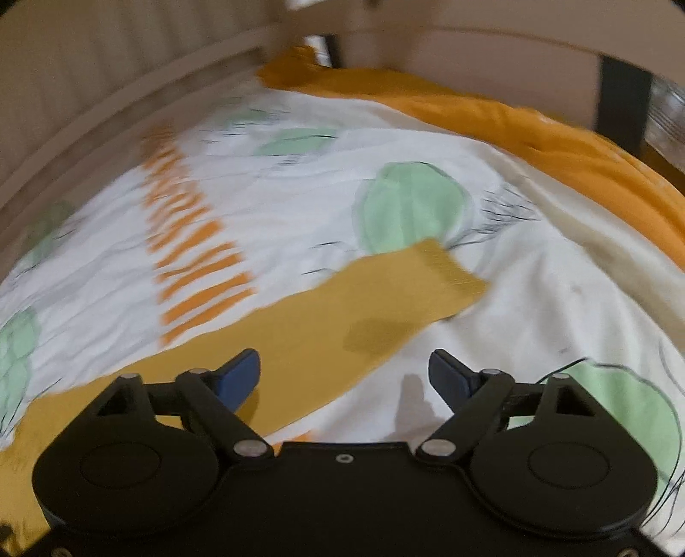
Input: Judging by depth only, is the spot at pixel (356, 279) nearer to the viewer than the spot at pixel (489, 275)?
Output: No.
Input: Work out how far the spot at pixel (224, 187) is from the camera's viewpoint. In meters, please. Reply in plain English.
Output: It's roughly 0.399 m from the lens.
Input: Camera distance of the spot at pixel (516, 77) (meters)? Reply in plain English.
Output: 0.360 m.
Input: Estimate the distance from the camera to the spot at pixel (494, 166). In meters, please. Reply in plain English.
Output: Estimated at 0.300 m.
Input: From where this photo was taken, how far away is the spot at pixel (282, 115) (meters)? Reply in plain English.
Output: Somewhere near 0.560 m.
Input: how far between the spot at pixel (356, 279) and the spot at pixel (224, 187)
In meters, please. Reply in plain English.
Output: Looks like 0.258 m.
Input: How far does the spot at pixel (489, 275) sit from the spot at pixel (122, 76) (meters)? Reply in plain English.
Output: 1.188 m or so.
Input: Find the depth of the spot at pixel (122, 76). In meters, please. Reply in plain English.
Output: Approximately 0.701 m.
